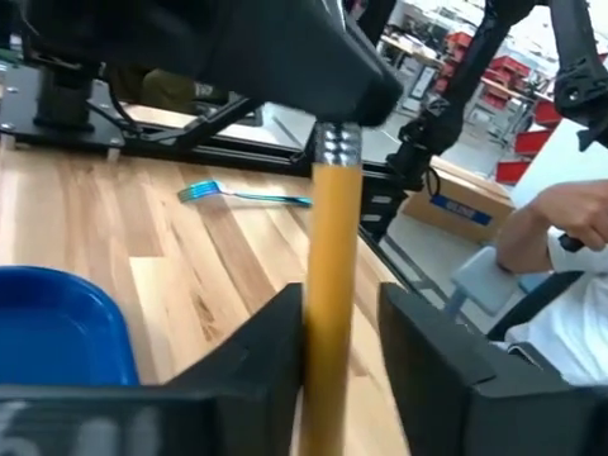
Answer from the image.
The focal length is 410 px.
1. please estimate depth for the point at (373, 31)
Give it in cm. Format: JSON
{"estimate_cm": 58.3}
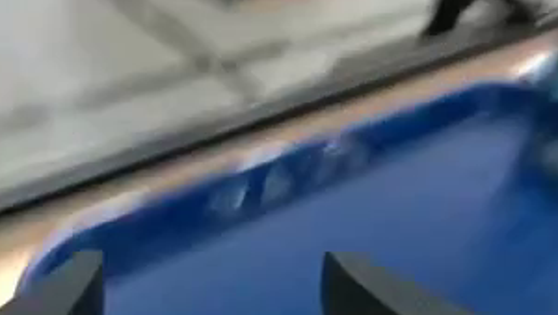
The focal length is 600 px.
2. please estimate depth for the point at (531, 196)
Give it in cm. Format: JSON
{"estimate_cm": 43.5}
